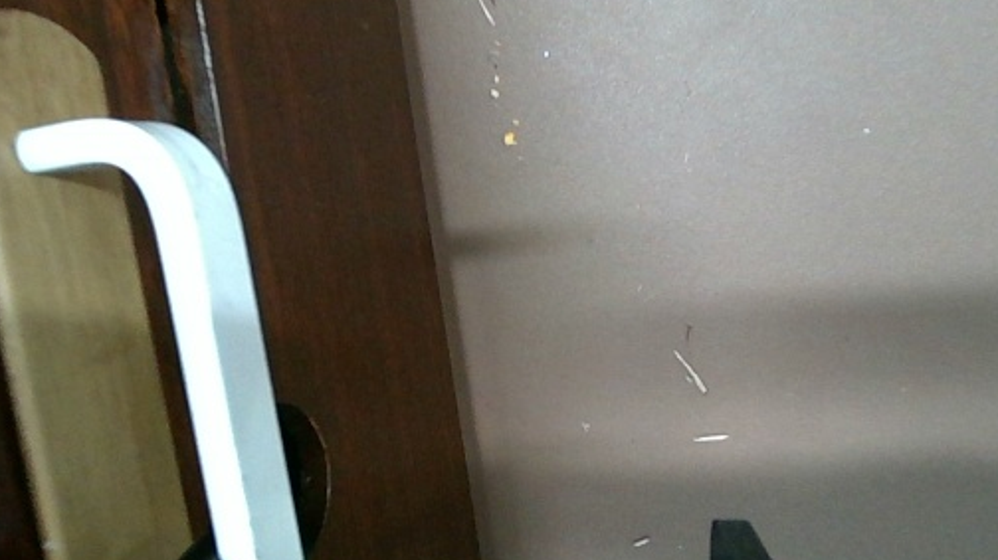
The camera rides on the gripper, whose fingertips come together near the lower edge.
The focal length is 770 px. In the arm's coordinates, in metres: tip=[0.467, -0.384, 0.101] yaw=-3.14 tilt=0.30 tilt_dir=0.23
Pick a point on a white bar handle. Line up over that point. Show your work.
White bar handle: pixel (193, 337)
Where the gripper would land: (596, 379)
Error right in the picture ≈ -0.032 m
Error up in the picture ≈ 0.055 m
Picture right, in the arm's axes = (cos(yaw), sin(yaw)) = (cos(-3.14), sin(-3.14)) = (-1.000, -0.002)
Picture up, in the arm's axes = (-sin(yaw), cos(yaw)) = (0.002, -1.000)
Move = error right * picture right + error up * picture up = -0.032 * (-1.000, -0.002) + 0.055 * (0.002, -1.000) = (0.032, -0.055) m
Target = tip + move = (0.467, -0.384) + (0.032, -0.055) = (0.499, -0.439) m
Distance to move = sqrt(0.032^2 + (-0.055)^2) = 0.064 m
Lined up already (within 0.02 m)? 0.064 >= 0.02, so no
